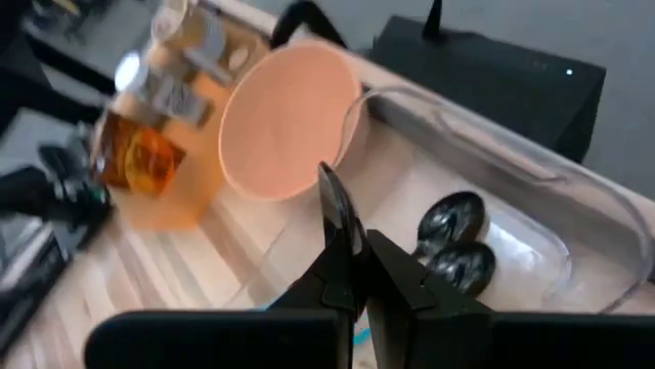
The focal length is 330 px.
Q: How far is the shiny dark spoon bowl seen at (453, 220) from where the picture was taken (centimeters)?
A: Around 23.6 centimeters
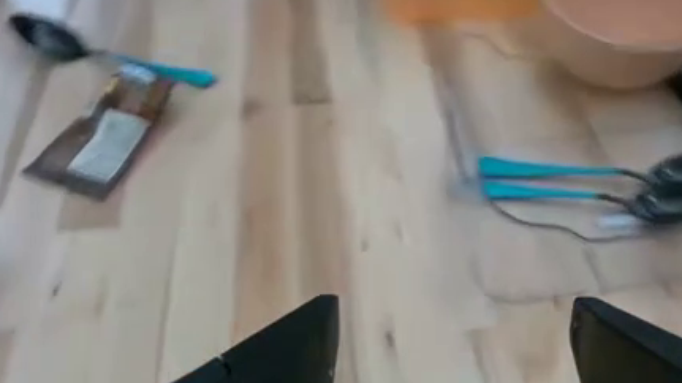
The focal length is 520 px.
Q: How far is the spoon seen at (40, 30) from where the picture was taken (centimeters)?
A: Around 48.1 centimeters
